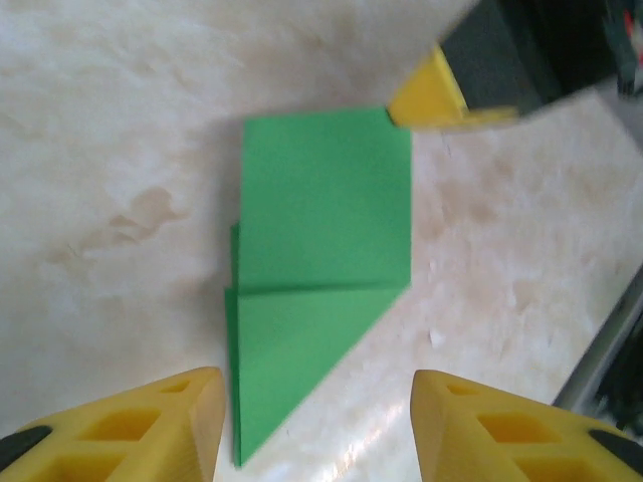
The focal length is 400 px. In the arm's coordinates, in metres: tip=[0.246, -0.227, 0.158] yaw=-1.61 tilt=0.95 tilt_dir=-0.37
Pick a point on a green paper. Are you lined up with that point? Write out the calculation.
Green paper: pixel (322, 211)
Where the gripper would land if it went straight down: (206, 406)
Gap right in the image ≈ 0.040 m
Gap up in the image ≈ 0.099 m
Image right, in the arm's axes = (cos(yaw), sin(yaw)) = (cos(-1.61), sin(-1.61)) = (-0.039, -0.999)
Image up, in the arm's axes = (-sin(yaw), cos(yaw)) = (0.999, -0.039)
Move = gap right × image right + gap up × image up = 0.040 × (-0.039, -0.999) + 0.099 × (0.999, -0.039) = (0.097, -0.044) m
Goal = tip + move = (0.246, -0.227) + (0.097, -0.044) = (0.343, -0.271) m
Length of the move = √(0.097² + (-0.044)²) = 0.107 m
Lined up (within 0.02 m)? 0.107 ≥ 0.02, so no
